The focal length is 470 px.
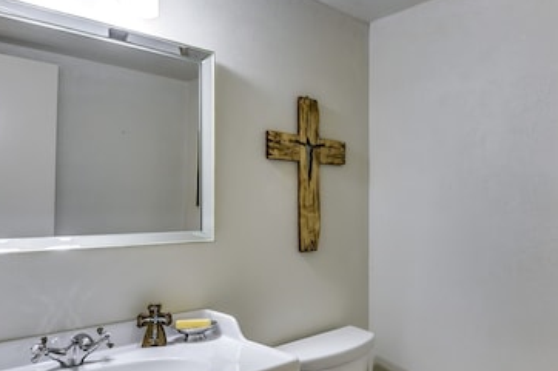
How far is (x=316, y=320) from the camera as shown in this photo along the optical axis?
1.86 meters

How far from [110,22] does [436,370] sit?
5.50ft

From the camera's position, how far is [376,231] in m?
2.07

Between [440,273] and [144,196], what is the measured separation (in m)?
1.14

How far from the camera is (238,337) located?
1.41 m

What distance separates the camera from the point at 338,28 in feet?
6.67

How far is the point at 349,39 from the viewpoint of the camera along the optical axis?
2.07 metres

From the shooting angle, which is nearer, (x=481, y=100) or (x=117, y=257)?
(x=117, y=257)

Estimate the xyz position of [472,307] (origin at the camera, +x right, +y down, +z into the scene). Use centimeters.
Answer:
(75, 47, 167)

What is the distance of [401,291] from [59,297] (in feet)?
4.19

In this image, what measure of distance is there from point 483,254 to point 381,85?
886mm

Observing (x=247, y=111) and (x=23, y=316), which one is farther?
(x=247, y=111)

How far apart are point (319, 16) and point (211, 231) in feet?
3.30

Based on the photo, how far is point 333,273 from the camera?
1947mm

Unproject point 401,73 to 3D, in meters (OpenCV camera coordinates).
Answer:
(0.54, -0.48, 2.01)

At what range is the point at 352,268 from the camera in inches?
79.6

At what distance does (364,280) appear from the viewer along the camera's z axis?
207cm

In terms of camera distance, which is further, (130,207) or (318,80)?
(318,80)

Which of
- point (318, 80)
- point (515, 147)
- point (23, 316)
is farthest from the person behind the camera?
point (318, 80)

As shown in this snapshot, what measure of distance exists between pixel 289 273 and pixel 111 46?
95cm

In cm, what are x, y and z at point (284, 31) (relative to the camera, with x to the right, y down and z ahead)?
(3, -58, 185)

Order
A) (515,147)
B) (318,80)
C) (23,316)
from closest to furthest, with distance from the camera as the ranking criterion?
(23,316) < (515,147) < (318,80)

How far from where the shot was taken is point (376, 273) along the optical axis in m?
2.06
